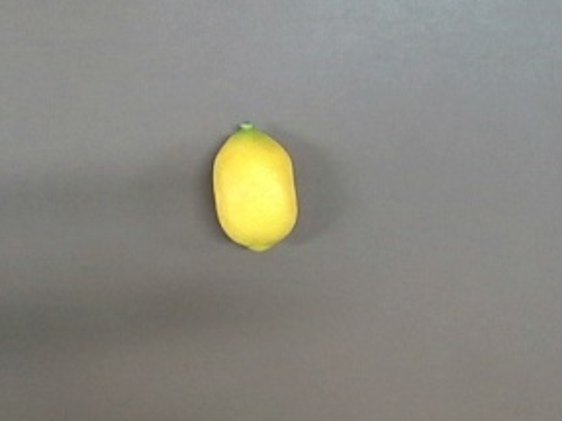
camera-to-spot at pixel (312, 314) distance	608 mm
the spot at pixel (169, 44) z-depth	570 mm
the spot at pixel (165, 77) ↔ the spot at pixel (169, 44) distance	25 mm
